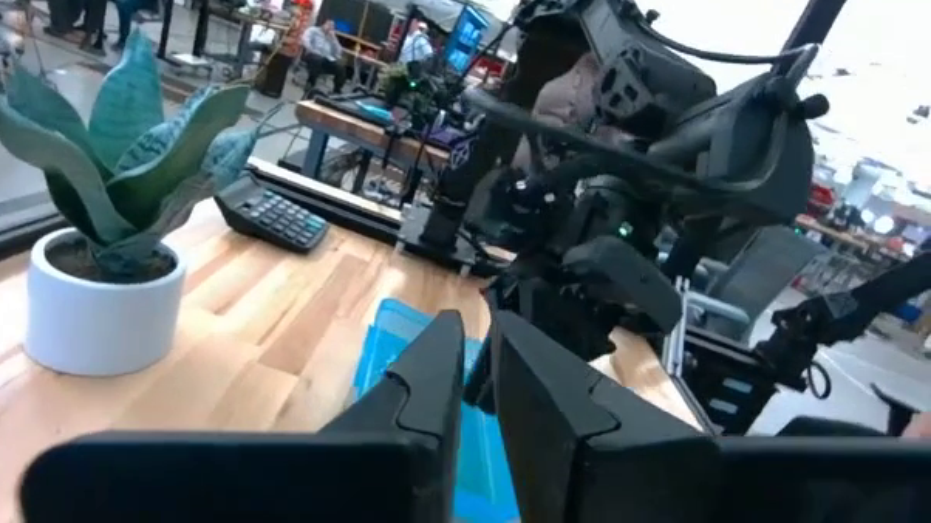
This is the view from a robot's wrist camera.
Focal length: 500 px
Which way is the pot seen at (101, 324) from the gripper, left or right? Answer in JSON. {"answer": "left"}
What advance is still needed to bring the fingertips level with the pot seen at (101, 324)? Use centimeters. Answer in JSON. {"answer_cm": 20.4}
